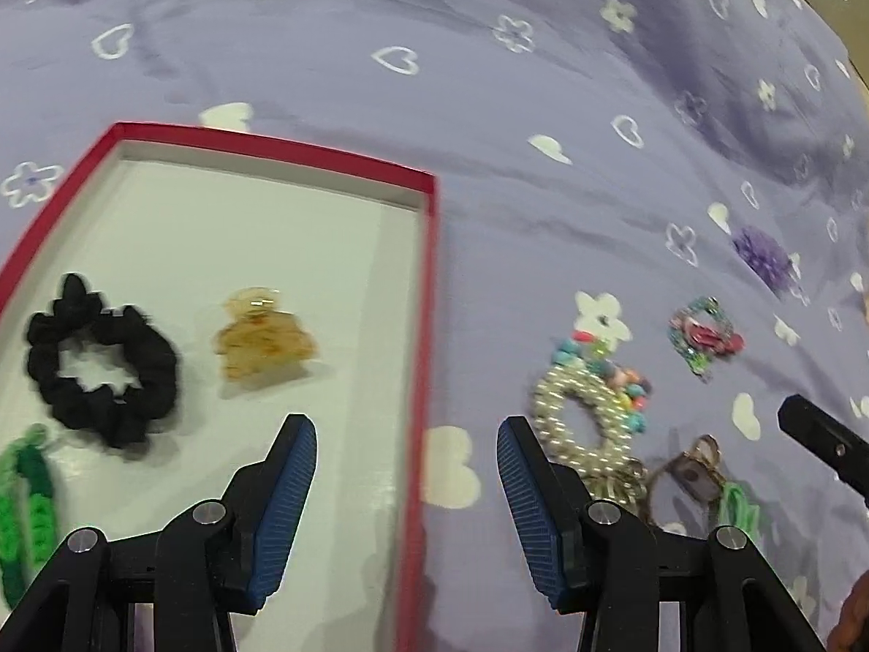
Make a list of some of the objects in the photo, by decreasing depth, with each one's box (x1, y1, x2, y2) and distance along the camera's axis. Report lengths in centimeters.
1. purple hair tie: [734, 227, 792, 294], 35.6 cm
2. colorful bead bracelet: [668, 296, 745, 381], 28.2 cm
3. colorful bead bracelet: [532, 332, 650, 512], 23.2 cm
4. green braided bracelet: [717, 481, 760, 545], 20.7 cm
5. yellow hair claw clip: [216, 288, 316, 381], 18.2 cm
6. black scrunchie: [26, 274, 178, 448], 15.0 cm

